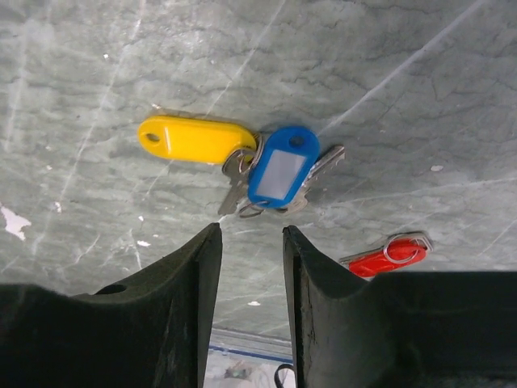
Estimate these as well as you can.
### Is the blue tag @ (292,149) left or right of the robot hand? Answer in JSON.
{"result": "right"}

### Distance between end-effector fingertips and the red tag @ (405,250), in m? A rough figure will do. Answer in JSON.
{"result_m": 0.09}

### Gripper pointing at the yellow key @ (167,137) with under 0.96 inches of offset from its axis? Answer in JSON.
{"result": false}

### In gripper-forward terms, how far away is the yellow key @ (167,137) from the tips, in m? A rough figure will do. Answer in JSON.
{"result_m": 0.02}

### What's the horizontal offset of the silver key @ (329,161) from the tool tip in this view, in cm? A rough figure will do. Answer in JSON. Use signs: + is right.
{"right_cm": 3}

